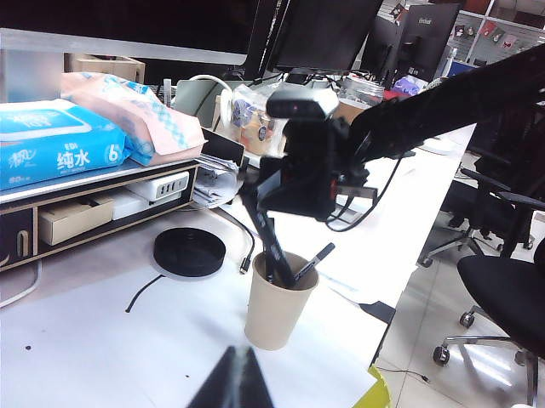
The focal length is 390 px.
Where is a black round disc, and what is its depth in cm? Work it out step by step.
Position in the image: (192, 252)
Edge pixels: (153, 252), (225, 252)
Span in the image = 225 - 153 = 72 px
Physical span ~ 9.9 cm
Depth = focal length * physical span / span in the image = 390 * 9.9 / 72 = 53.6 cm
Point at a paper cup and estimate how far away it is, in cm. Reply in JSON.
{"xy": [275, 308], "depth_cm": 39.6}
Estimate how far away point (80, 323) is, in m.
0.402
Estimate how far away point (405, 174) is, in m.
1.227
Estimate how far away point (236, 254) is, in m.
0.588
